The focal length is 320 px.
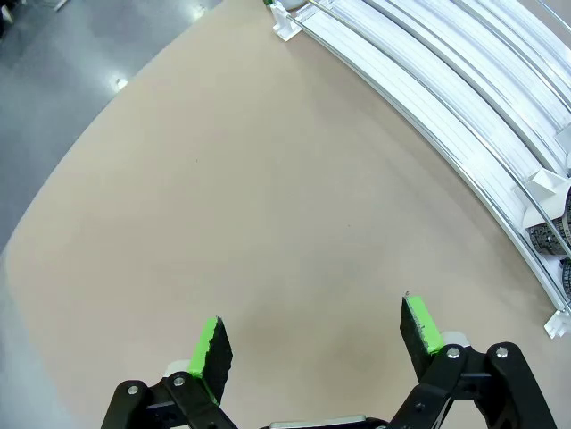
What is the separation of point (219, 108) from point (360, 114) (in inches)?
5.04

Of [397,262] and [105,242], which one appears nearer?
[397,262]

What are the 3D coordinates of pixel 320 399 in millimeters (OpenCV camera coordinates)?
(24, 140, 242)

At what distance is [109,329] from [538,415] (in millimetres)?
346

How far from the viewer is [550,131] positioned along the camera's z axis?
0.701ft

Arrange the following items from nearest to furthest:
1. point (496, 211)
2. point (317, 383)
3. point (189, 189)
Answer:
point (496, 211)
point (317, 383)
point (189, 189)

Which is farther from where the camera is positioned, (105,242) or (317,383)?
(105,242)

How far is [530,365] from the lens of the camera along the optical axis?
0.209 meters

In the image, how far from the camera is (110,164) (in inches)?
11.81

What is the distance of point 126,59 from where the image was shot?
1.422 meters

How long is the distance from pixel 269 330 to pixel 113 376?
18.6 cm

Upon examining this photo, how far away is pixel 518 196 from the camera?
0.217m

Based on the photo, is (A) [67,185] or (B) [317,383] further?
(A) [67,185]

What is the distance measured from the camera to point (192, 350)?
266mm

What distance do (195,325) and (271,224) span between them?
0.367 feet

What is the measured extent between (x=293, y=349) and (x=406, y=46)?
0.917 ft

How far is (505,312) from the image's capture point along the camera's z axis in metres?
0.218

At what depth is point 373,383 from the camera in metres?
0.235

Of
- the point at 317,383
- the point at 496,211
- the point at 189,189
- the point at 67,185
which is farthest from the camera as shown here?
the point at 67,185

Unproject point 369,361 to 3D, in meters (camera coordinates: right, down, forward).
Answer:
(0.063, 0.105, 0.237)

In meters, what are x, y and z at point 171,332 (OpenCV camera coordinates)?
(-0.109, 0.094, 0.271)

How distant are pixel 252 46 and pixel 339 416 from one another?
34.6 centimetres

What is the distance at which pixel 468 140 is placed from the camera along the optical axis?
23.0 cm
